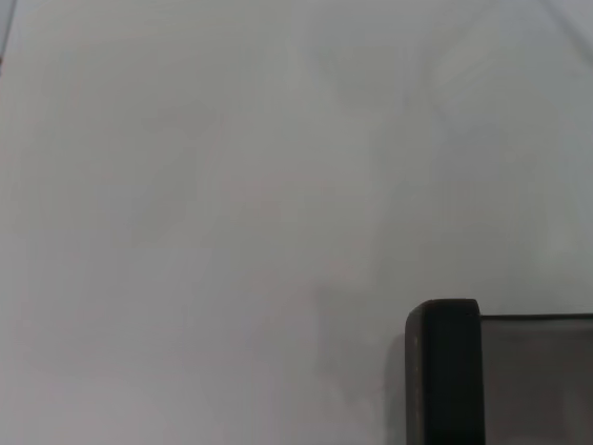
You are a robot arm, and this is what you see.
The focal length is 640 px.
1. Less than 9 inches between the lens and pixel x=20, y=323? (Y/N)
N
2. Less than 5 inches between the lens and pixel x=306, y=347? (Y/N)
N
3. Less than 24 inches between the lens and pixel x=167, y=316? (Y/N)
Y
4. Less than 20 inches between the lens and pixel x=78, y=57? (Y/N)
Y
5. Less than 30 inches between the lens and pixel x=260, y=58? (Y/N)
Y
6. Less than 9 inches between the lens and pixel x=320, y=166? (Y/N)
N
